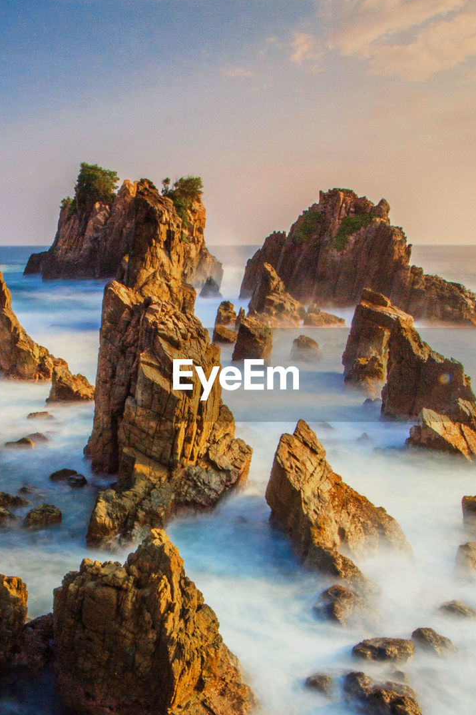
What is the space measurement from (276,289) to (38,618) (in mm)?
37530

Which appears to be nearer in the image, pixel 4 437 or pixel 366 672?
pixel 366 672

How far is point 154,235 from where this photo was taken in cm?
3206

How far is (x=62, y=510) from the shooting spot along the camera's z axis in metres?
12.5

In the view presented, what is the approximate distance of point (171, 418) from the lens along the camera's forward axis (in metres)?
12.0

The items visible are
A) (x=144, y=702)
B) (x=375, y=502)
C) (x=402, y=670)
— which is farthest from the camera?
(x=375, y=502)

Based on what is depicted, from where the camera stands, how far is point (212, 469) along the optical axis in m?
13.0

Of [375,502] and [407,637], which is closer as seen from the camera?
[407,637]

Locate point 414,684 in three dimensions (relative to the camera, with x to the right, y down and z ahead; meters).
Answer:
(2.46, 4.56, 7.73)

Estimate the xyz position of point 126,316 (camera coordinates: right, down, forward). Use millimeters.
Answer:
(-2823, -1045, 14187)

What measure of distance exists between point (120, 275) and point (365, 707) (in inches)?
1141

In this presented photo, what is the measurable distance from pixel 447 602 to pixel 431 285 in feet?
135

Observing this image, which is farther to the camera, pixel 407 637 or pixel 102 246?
pixel 102 246

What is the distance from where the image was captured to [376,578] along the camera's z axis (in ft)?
34.9

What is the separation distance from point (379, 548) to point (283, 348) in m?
25.9

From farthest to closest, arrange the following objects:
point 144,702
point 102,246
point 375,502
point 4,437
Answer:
point 102,246 > point 4,437 > point 375,502 > point 144,702

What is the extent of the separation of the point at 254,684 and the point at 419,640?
272 centimetres

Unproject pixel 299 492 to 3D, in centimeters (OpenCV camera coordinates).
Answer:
(123, 271, 1125)

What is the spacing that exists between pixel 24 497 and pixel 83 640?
6.74 meters

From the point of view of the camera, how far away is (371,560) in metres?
11.2

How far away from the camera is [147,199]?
32535 millimetres

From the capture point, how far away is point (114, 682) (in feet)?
22.4

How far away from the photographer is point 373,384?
26015 mm
